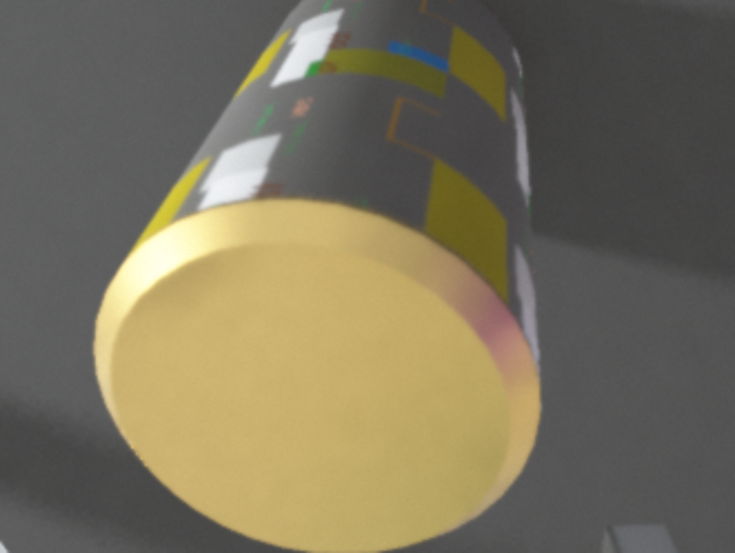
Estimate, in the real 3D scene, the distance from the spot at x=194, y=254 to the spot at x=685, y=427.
207mm

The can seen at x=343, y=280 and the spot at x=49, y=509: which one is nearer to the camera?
the can seen at x=343, y=280

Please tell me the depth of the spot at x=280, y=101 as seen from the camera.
144mm

